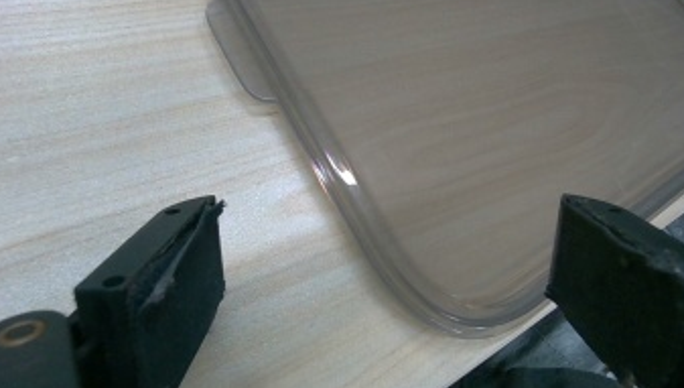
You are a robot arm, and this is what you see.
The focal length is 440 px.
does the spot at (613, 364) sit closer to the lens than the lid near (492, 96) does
Yes

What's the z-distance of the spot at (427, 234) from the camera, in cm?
14.6 centimetres

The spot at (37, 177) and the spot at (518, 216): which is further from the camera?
The spot at (518, 216)

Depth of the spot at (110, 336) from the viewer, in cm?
6.1 centimetres

